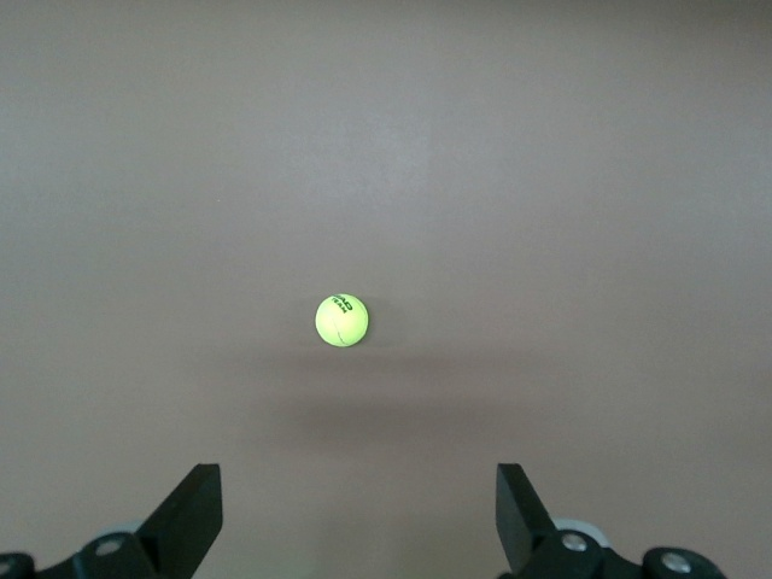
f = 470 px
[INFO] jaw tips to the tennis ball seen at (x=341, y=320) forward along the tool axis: 401mm
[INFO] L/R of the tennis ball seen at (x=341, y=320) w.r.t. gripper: left
